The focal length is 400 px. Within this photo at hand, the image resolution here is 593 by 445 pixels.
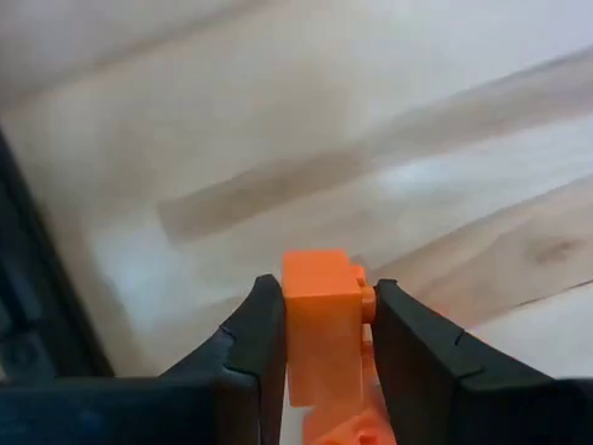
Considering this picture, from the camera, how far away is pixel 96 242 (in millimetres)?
160

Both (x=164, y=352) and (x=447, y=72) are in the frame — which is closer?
(x=447, y=72)

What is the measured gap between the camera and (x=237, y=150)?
0.152 metres

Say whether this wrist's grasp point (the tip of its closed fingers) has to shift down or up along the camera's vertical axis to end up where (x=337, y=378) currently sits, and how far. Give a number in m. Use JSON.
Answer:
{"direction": "down", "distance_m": 0.018}

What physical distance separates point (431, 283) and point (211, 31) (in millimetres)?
126

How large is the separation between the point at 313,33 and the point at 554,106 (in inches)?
3.59

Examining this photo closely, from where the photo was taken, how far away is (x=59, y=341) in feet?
0.475

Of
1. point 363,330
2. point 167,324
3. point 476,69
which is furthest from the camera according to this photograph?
point 167,324

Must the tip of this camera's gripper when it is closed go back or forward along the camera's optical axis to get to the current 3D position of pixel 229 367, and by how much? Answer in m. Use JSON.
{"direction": "back", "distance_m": 0.049}

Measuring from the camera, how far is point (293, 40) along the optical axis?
0.476ft

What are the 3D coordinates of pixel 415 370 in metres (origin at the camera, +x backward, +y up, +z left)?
(-0.072, -0.027, -0.022)

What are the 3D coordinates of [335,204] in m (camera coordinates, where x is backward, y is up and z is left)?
(-0.154, 0.007, -0.015)

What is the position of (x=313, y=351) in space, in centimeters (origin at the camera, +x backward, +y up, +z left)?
(-9.5, -3.1, -0.4)

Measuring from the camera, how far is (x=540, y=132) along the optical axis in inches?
5.76

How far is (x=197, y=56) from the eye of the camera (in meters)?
0.148

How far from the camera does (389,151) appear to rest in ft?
0.491

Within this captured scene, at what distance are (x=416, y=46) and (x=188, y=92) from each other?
3.35 inches

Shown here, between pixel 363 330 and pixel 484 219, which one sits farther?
pixel 484 219

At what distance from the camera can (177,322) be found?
0.164 m

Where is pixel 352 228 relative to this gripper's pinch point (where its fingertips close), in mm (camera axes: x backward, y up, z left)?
(-45, 18, -12)

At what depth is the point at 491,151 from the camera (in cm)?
14.8

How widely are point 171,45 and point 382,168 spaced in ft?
0.297

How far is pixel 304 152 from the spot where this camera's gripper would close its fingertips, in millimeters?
63

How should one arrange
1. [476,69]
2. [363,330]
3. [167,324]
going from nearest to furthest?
[363,330], [476,69], [167,324]

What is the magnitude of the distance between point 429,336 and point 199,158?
0.112m

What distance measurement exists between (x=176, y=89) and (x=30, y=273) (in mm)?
85
